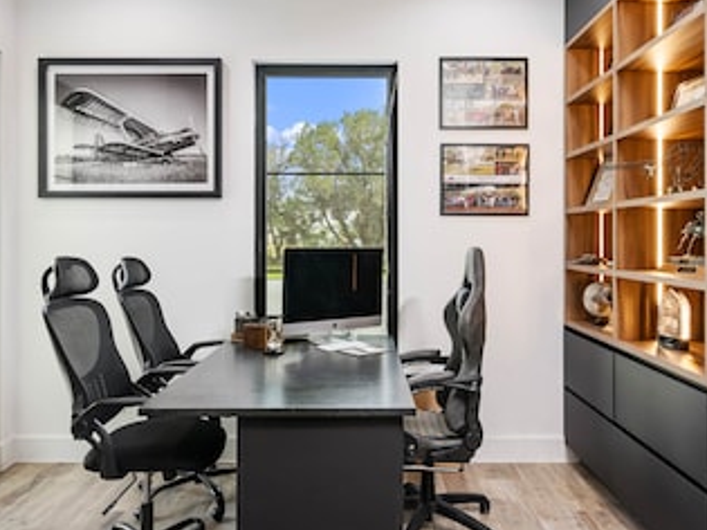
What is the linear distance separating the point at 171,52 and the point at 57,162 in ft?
3.10

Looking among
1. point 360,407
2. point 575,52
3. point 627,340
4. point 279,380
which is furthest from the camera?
point 575,52

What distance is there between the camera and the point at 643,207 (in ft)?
10.2

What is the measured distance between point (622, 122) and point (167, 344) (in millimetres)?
2607

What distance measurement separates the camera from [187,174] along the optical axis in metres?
3.89

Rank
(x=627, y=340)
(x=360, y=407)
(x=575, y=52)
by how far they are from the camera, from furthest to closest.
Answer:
(x=575, y=52) → (x=627, y=340) → (x=360, y=407)

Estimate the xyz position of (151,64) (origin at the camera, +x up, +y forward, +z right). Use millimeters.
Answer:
(1213, 3867, -1206)

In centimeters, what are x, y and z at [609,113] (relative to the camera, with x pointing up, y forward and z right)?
(87, 361, 146)

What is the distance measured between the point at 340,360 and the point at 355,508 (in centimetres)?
83

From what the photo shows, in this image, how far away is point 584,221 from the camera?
3782mm

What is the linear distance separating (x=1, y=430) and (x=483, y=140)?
10.8 feet

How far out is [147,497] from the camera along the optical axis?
2.57m

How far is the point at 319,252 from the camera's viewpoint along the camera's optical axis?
3.35 meters

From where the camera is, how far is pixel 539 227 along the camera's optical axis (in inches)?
153

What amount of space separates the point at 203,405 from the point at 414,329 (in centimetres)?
205

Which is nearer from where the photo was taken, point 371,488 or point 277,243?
point 371,488

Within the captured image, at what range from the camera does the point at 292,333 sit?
3.30 meters

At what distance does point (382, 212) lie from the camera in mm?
4065

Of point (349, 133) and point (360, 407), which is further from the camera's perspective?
point (349, 133)

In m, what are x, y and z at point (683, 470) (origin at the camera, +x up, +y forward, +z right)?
(-0.75, 2.38, 1.21)

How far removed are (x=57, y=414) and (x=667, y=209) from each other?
3.59 m

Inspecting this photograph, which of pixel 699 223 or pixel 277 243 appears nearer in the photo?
pixel 699 223

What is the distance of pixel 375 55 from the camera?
12.7 feet
